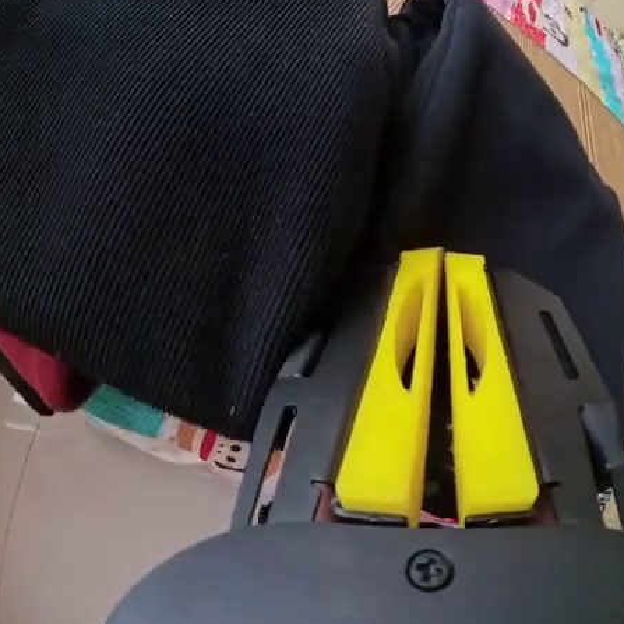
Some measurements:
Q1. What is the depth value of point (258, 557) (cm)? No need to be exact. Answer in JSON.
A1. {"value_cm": 6}

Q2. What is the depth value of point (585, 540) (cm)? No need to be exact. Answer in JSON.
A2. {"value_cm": 4}

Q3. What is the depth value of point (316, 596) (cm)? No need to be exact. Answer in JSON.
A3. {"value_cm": 5}

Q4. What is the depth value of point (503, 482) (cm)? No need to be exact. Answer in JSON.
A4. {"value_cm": 6}

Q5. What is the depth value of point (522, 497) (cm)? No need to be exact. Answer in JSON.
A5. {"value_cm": 6}

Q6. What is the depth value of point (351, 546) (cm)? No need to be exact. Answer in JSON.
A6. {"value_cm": 5}

